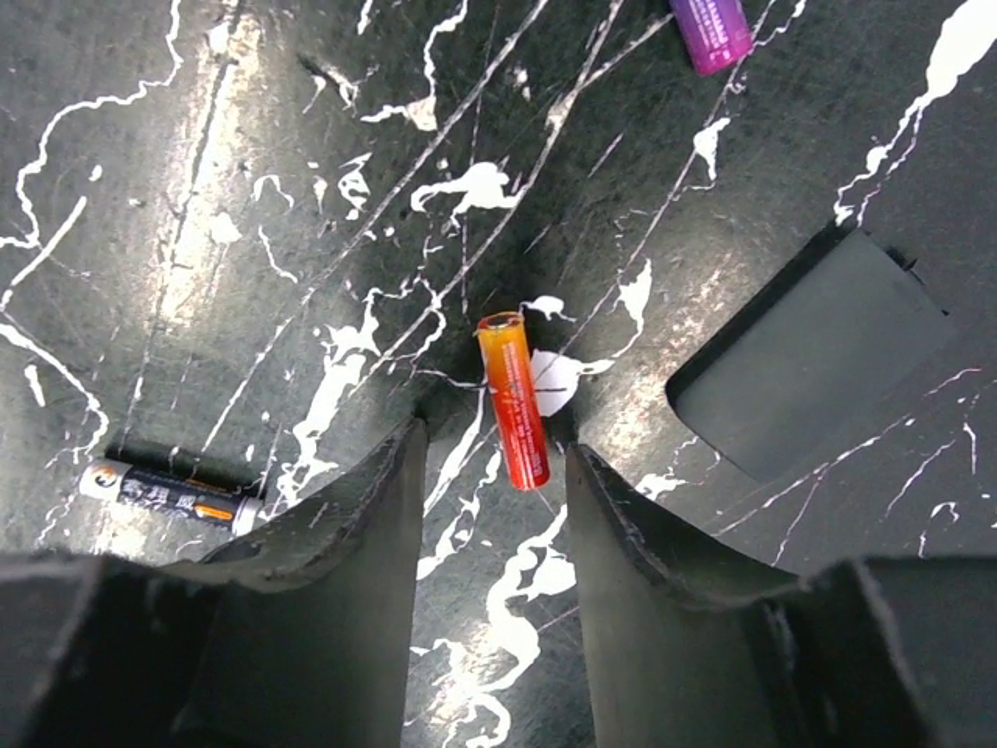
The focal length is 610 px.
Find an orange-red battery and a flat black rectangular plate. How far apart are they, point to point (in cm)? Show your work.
Orange-red battery: pixel (511, 401), depth ≈ 13.8 cm
Flat black rectangular plate: pixel (812, 349), depth ≈ 13.8 cm
Offset across the image ≈ 6.9 cm
Depth offset = 13.8 − 13.8 = 0.0 cm
Distance = √(offset across the image² + depth offset²) = √(6.9² + 0.0²) = 6.9 cm
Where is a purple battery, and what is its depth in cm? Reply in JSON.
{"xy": [709, 31], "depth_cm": 10.5}
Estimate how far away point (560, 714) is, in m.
0.204
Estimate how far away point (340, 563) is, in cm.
7.8
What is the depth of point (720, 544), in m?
0.085
